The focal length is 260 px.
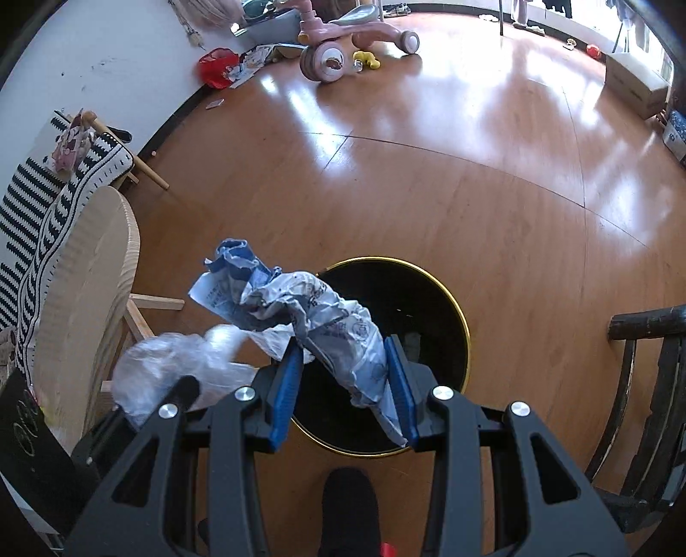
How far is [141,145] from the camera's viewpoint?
50.54 inches

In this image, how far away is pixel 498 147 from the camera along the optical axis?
2.101 ft

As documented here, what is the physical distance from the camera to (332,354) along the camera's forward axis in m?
0.103

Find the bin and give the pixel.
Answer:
(461,326)

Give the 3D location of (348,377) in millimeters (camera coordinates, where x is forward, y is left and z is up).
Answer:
(101, -1, -39)

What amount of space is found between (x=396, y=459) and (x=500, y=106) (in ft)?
3.857

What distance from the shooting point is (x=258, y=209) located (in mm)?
783

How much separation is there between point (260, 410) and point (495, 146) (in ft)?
2.917

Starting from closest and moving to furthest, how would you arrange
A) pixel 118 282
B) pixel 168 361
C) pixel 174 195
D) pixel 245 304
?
pixel 245 304
pixel 168 361
pixel 118 282
pixel 174 195

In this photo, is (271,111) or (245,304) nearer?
(245,304)

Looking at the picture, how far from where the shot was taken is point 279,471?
48.0 cm

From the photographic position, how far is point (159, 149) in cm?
138.0

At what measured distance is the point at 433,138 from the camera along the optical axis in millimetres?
712

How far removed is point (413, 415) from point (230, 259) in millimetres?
86

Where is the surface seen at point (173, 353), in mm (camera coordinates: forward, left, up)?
(128, 102, -43)

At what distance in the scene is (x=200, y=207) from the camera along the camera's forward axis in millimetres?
893

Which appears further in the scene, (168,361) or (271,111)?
(271,111)
